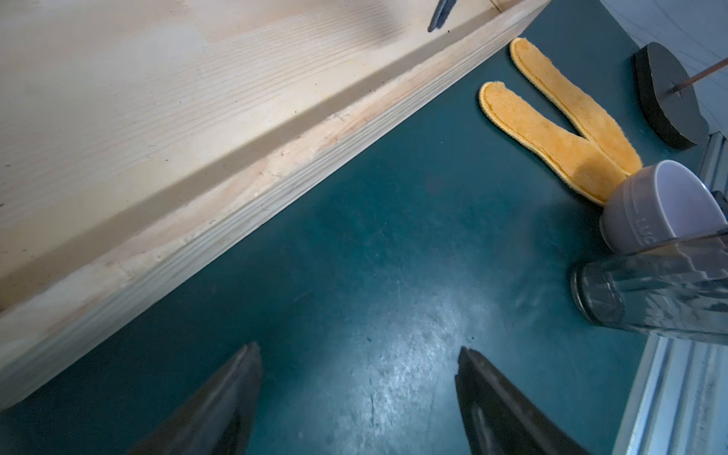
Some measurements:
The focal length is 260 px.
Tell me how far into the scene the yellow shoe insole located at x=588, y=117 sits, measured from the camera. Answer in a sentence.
Relative to the camera, the yellow shoe insole located at x=588, y=117 sits at a depth of 33.9 centimetres.
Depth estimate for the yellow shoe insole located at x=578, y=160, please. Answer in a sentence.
The range from the camera to the yellow shoe insole located at x=578, y=160 is 30.3 centimetres.
